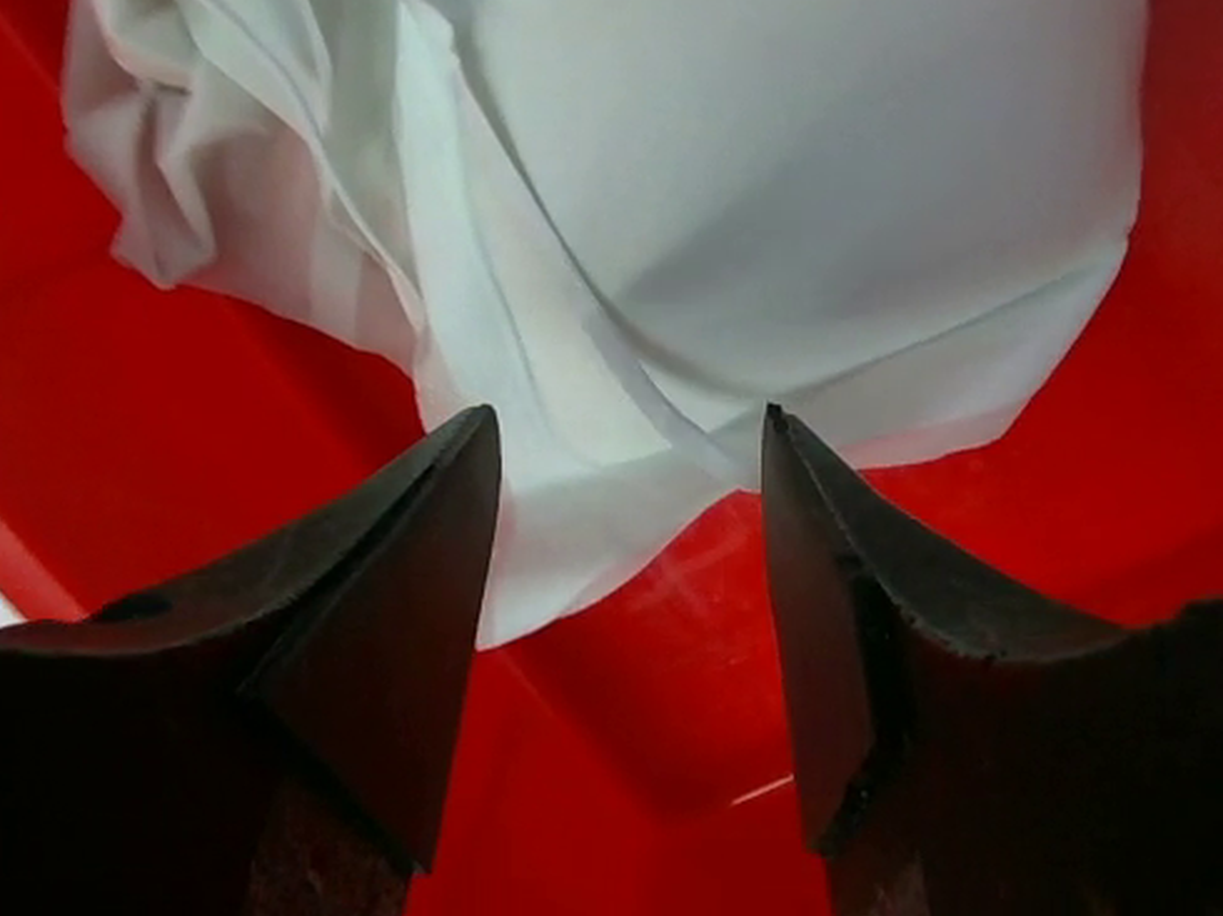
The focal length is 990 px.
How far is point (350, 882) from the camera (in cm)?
8.4
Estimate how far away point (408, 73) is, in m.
0.174
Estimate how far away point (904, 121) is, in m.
0.170
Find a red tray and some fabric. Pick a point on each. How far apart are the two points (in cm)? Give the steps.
Red tray: at (101, 430), depth ~ 17.7 cm
Fabric: at (655, 81), depth ~ 16.6 cm
Gap in the image plane ~ 11.8 cm
Depth gap = 17.7 - 16.6 = 1.1 cm
Straight-line distance = sqrt(gap in the image plane**2 + depth gap**2) = sqrt(11.8**2 + 1.1**2) = 11.9 cm
